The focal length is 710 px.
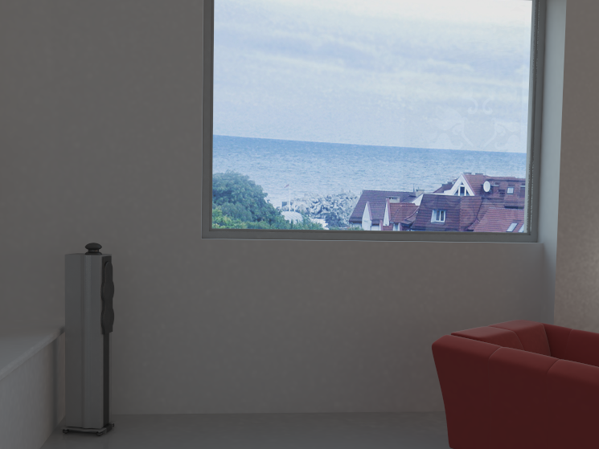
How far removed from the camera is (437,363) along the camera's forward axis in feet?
12.5

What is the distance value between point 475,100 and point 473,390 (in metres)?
2.29

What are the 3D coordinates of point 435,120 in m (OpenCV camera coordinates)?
(0.96, -0.74, 5.10)

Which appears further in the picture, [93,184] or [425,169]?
[425,169]

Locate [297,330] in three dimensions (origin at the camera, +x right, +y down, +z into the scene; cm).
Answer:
(-1, 73, 489)

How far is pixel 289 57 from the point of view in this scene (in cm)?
498

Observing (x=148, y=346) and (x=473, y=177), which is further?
(x=473, y=177)

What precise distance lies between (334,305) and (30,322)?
6.60ft

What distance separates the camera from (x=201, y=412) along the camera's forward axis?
483cm

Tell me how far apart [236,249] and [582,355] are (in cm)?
226

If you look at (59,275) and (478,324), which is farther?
(478,324)

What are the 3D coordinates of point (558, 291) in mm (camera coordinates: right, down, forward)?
(1762, 456, 4879)

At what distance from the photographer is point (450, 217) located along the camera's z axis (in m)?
5.13

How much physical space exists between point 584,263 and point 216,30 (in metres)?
2.97

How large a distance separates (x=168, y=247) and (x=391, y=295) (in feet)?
5.16

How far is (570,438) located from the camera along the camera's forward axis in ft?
11.0

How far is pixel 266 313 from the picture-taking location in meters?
4.87

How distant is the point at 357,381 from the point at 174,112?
222cm

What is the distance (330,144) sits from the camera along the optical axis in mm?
5019

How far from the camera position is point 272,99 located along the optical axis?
4.97 m

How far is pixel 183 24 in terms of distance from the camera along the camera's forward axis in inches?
188
